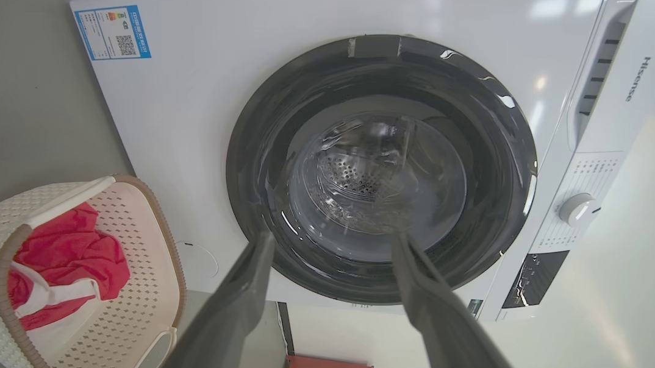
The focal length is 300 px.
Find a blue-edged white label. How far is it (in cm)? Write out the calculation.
Position in the image: (110, 25)
Endpoints: (110, 8), (114, 58)
Span in pixels = √((114 − 110)² + (58 − 8)²) = 50 px
True span ≈ 6.8 cm
Distance from the camera = focal length × true span ÷ span in pixels = 300 × 6.8 ÷ 50 = 40.8 cm
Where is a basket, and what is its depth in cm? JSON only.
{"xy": [78, 359], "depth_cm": 40.1}
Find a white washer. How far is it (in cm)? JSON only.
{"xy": [189, 46], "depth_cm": 40.8}
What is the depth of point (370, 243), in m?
0.577
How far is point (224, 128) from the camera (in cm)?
46.5
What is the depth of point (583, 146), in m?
0.400
